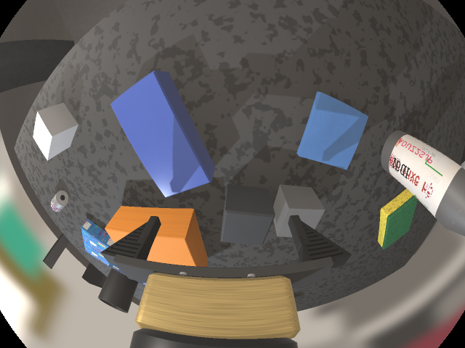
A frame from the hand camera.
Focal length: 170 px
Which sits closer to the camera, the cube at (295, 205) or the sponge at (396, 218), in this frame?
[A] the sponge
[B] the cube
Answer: [B]
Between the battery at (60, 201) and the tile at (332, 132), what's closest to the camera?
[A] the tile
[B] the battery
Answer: [A]
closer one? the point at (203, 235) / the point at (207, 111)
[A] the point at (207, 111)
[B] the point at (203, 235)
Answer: [A]
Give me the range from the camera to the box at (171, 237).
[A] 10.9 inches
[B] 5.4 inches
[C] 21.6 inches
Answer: [B]
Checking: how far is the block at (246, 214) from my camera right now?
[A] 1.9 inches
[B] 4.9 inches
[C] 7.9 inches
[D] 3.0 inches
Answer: [B]
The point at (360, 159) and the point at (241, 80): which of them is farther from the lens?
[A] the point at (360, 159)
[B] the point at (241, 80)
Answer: [A]
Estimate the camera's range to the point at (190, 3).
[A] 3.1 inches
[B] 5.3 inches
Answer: [A]
